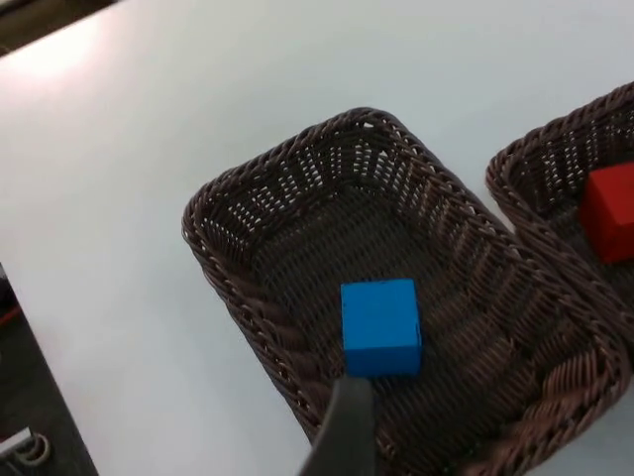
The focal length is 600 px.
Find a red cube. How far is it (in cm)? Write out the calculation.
Pixel: (606, 210)
Edge pixels: (606, 168), (606, 262)
Span in the image = 262 - 168 = 94 px
Real span ≈ 6.8 cm
Depth = focal length × real span / span in the image = 600 × 6.8 / 94 = 43.4 cm
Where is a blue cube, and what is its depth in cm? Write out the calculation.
Pixel: (379, 311)
Edge pixels: (379, 281), (384, 374)
Span in the image = √((384 - 379)² + (374 - 281)²) = 93 px
Real span ≈ 6.4 cm
Depth = focal length × real span / span in the image = 600 × 6.4 / 93 = 41.3 cm
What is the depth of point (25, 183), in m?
0.568
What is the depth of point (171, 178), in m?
0.556
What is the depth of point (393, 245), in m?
0.484
